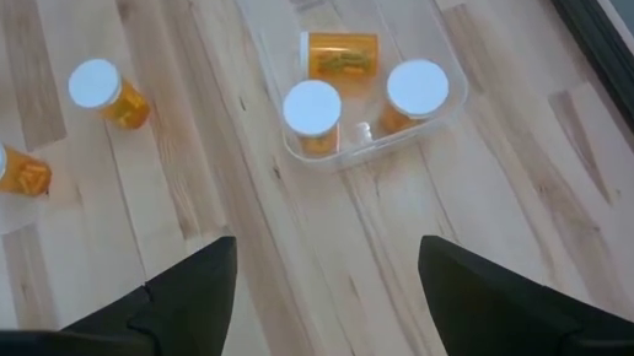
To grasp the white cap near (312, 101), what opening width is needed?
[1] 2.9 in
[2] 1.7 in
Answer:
[2] 1.7 in
